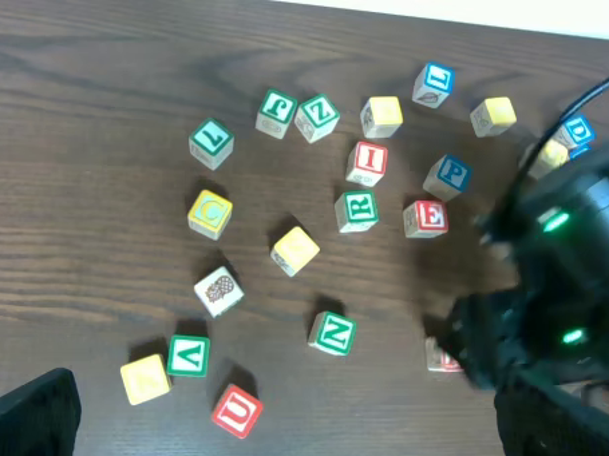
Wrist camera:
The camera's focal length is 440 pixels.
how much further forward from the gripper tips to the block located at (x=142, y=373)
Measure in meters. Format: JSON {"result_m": 0.183}
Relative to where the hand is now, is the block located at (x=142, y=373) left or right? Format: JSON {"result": "left"}
